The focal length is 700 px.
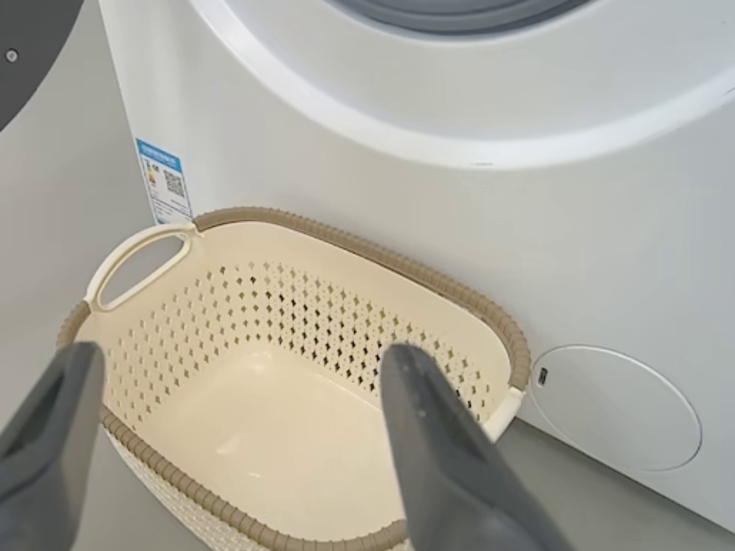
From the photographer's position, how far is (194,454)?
0.53m

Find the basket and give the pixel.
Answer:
(247,516)

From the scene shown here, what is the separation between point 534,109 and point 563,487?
0.27m

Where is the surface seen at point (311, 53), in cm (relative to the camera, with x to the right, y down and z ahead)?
(-3.7, -14.9, 46.8)

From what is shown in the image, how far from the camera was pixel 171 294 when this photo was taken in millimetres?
524

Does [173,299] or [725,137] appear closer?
[725,137]

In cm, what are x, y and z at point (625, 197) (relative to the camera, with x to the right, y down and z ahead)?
(12.8, -4.0, 38.7)

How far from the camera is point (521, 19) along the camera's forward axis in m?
0.38

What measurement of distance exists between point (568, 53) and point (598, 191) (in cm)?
7.3

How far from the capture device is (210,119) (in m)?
0.54

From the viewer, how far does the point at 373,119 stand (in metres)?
0.47

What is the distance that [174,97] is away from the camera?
0.56 metres

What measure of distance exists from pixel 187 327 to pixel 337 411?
13.8cm

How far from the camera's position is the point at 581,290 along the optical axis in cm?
43.9

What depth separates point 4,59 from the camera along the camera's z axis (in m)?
0.42

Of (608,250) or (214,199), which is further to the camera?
(214,199)

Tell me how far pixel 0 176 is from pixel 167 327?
0.45 metres

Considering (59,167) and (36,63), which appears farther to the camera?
(59,167)
